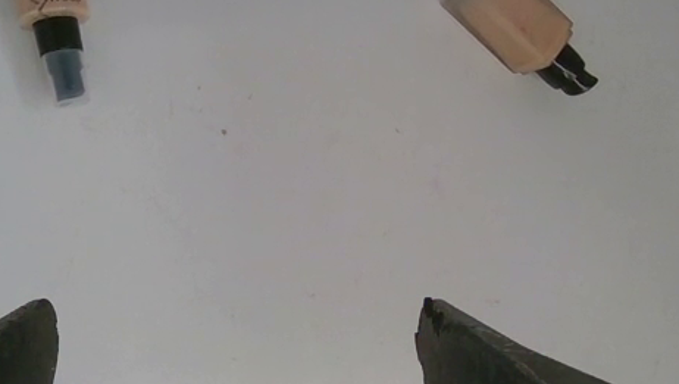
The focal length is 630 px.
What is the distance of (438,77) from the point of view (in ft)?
1.342

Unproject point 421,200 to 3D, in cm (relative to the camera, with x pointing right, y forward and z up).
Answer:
(4.9, 40.3, -0.6)

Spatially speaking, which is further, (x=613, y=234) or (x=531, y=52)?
(x=613, y=234)

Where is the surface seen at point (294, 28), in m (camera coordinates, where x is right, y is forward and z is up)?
(-0.028, 0.380, 0.096)

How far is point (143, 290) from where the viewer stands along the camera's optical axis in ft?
1.134

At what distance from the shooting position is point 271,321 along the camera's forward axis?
1.211 ft

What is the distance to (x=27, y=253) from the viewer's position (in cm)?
32.6

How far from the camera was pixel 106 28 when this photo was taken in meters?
0.345

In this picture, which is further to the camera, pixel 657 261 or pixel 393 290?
pixel 657 261

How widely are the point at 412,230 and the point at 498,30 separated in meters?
0.127

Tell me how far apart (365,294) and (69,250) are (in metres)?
0.177

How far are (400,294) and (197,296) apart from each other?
125mm

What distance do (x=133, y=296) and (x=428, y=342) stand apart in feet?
0.802

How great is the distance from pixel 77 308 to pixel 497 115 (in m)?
0.282

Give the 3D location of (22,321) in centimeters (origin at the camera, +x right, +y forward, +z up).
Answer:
(-6.3, 11.7, -2.6)

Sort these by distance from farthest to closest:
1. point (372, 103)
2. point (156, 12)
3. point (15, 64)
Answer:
point (372, 103)
point (156, 12)
point (15, 64)

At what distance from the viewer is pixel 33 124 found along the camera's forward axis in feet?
1.082

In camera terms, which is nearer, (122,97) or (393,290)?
(122,97)

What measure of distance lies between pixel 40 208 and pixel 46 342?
0.224 metres

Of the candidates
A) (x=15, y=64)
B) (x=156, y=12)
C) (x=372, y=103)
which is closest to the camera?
(x=15, y=64)

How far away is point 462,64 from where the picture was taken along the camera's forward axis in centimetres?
41.4

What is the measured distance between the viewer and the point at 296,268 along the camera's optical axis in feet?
1.231

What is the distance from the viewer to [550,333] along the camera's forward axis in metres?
0.429
